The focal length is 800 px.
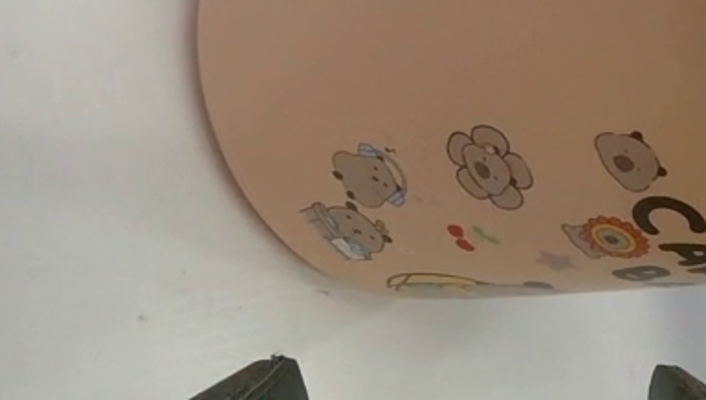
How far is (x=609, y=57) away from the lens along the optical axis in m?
0.203

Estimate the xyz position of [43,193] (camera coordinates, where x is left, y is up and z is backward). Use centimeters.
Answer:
(10.5, 0.1, -30.1)

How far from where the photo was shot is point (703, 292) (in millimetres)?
689

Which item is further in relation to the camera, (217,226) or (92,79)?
(217,226)

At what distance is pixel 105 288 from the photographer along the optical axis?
308mm

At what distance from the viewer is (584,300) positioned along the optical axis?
539mm

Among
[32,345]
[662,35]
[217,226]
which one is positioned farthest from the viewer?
[217,226]

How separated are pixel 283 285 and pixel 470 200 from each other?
0.420 feet

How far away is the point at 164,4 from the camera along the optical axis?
1.143ft

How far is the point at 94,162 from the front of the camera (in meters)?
0.315

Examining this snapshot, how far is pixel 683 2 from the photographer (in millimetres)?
184

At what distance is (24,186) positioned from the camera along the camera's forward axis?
0.973 ft

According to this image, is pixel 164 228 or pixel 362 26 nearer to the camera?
pixel 362 26

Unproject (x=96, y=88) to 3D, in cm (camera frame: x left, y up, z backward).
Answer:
(9.2, 4.0, -32.1)

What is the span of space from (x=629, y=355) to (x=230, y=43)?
39.9 cm

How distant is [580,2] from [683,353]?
52.5 cm

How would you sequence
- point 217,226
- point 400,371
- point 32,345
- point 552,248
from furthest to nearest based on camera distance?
point 400,371, point 217,226, point 32,345, point 552,248

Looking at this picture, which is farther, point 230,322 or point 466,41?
point 230,322

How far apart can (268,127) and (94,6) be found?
0.261ft

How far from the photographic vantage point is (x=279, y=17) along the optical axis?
0.970 feet

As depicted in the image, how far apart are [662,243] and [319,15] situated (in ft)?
0.445

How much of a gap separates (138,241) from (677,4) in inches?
8.54

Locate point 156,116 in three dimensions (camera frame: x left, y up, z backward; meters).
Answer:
(0.074, 0.031, -0.336)
